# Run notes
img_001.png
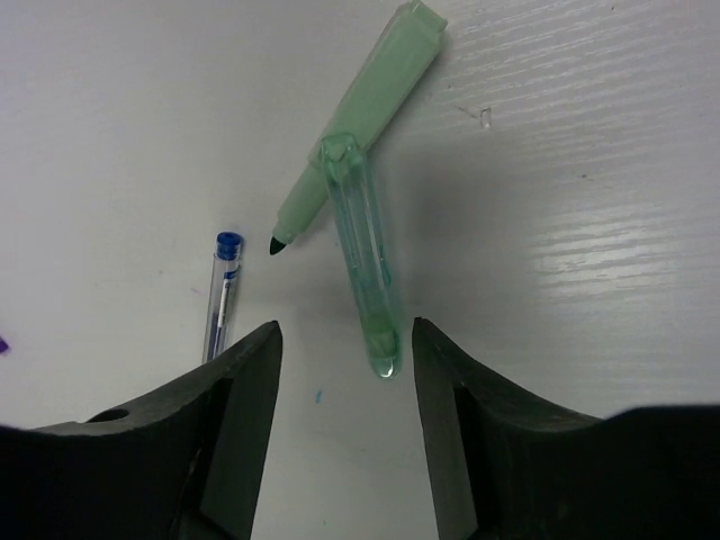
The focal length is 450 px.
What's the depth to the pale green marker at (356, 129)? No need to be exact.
Estimated at 12 cm.
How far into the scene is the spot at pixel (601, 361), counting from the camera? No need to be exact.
It's roughly 15 cm from the lens.
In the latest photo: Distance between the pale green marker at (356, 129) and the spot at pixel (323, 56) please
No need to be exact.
approx 3 cm
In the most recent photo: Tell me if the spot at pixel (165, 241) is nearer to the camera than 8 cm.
no
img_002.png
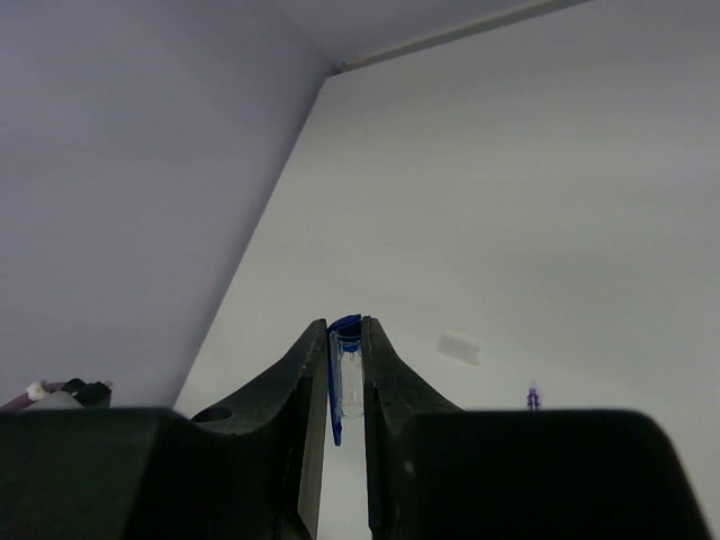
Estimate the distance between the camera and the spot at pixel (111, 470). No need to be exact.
Estimated at 3 cm.
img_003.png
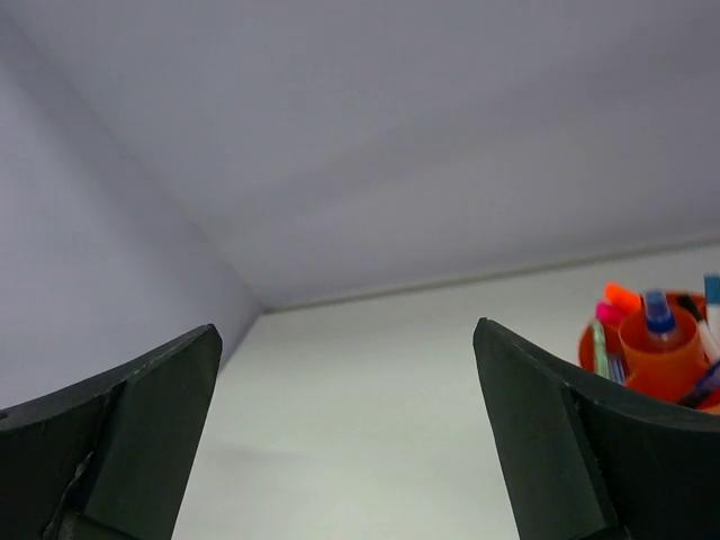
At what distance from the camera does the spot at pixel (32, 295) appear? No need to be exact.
I'd say 75 cm.
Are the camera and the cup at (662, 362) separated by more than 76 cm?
no
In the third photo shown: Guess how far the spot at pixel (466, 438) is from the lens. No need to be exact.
That's 55 cm.
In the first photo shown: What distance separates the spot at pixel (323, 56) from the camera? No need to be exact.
I'd estimate 13 cm.
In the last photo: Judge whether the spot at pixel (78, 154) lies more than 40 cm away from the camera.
yes
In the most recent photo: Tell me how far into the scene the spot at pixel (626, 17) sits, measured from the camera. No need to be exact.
Around 48 cm.
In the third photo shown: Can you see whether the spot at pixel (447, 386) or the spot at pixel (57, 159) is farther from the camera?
Farther: the spot at pixel (57, 159)
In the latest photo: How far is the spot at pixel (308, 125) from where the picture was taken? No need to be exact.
73 cm, roughly.
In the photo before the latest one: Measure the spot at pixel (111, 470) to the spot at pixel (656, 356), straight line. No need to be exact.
Around 35 cm, point to point.
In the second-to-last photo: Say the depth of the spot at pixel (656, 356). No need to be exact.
That's 30 cm.
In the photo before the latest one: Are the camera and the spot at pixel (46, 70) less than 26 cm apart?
no
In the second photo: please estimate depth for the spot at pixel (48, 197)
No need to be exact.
I'd estimate 57 cm.
